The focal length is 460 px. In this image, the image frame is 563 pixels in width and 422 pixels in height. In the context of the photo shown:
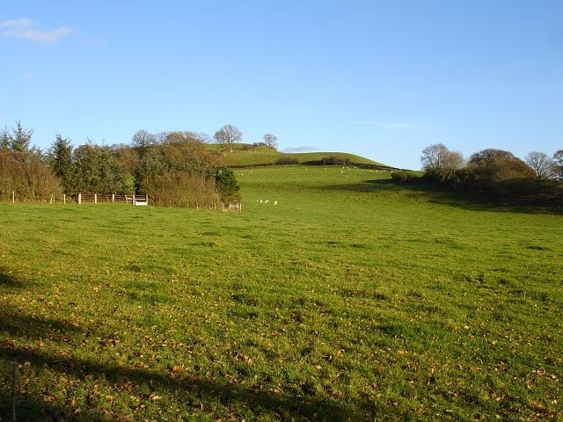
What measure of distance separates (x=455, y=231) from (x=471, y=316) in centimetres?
2796

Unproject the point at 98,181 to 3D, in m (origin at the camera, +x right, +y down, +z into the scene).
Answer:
(-20.50, -3.31, 51.12)

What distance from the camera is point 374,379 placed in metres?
7.75

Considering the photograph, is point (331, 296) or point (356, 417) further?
point (331, 296)

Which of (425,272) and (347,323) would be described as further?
(425,272)

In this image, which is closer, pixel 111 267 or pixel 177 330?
pixel 177 330

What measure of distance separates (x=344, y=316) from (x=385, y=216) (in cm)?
4593

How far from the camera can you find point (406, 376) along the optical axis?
26.0 ft

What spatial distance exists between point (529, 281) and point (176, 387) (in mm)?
13589

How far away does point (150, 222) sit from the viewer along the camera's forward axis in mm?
29328

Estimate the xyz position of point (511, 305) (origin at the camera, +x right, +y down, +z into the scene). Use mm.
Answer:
(6412, 2636, 12688)

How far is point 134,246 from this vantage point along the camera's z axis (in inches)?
751

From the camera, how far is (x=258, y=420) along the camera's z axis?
627cm

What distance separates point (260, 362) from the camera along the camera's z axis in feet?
26.5

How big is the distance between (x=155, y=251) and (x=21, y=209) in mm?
20866

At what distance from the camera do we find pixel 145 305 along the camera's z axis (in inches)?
427

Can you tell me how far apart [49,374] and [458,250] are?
21045 millimetres

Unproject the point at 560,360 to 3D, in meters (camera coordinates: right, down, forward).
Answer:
(5.49, 2.93, 8.95)

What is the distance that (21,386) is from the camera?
6605 mm

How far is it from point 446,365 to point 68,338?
7060 mm

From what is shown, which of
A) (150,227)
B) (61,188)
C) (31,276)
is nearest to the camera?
(31,276)

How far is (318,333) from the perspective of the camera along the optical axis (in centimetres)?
978

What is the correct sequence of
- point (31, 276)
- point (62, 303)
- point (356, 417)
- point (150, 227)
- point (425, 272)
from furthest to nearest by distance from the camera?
1. point (150, 227)
2. point (425, 272)
3. point (31, 276)
4. point (62, 303)
5. point (356, 417)
